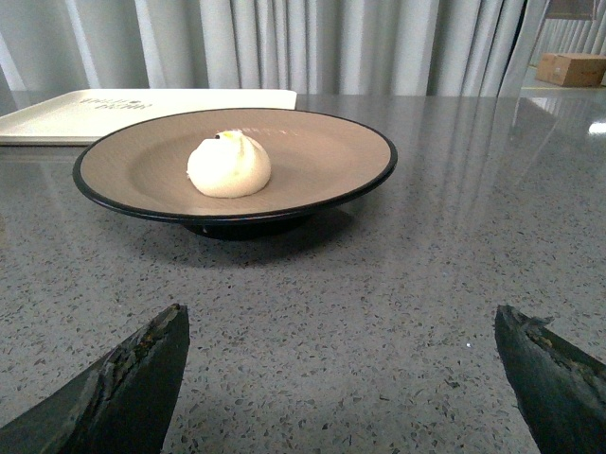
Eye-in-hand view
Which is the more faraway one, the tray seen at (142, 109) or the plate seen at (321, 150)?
tray
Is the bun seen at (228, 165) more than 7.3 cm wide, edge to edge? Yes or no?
No
